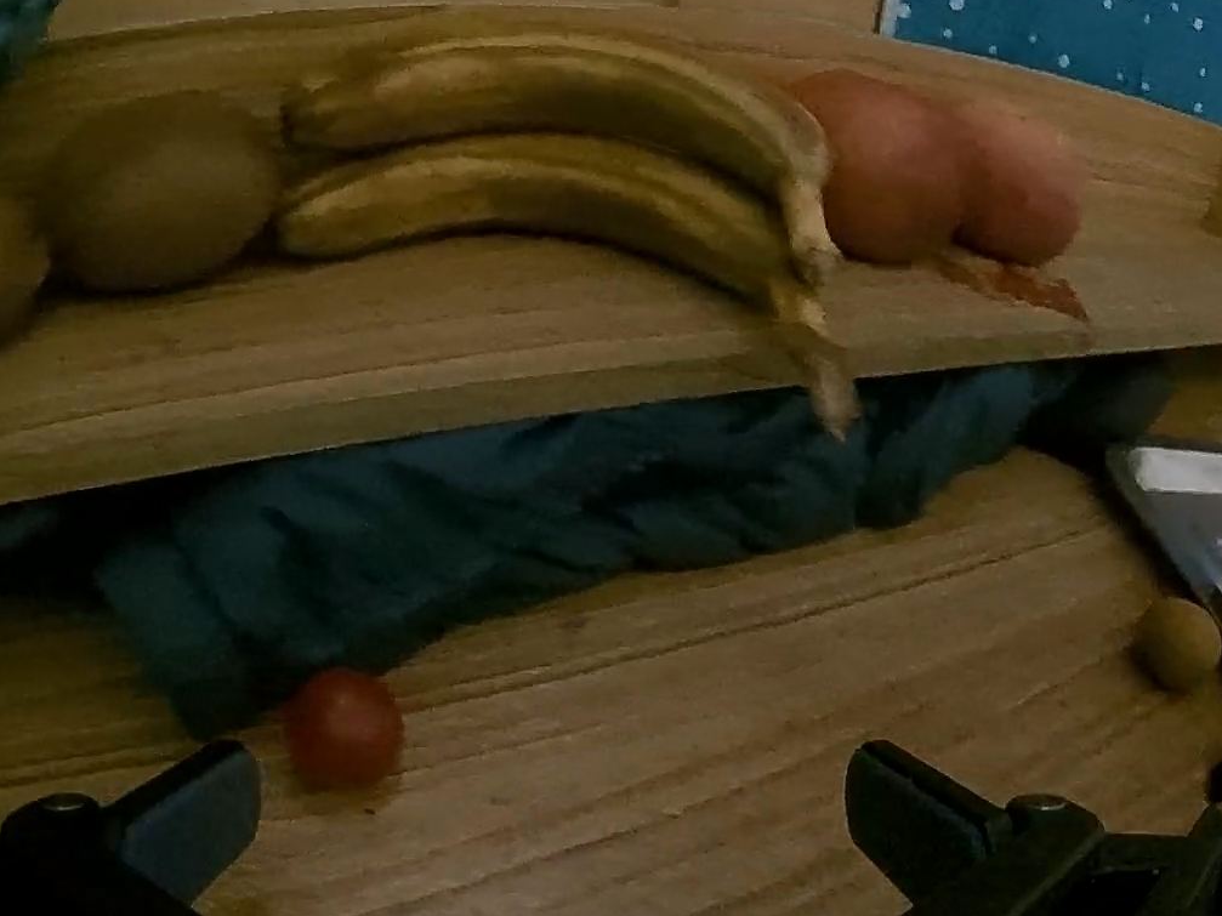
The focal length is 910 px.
In this image, the depth of the small red tomato at (344,726) is roughly 18.0 cm.
The width across the small red tomato at (344,726) works out to 2.6 cm.
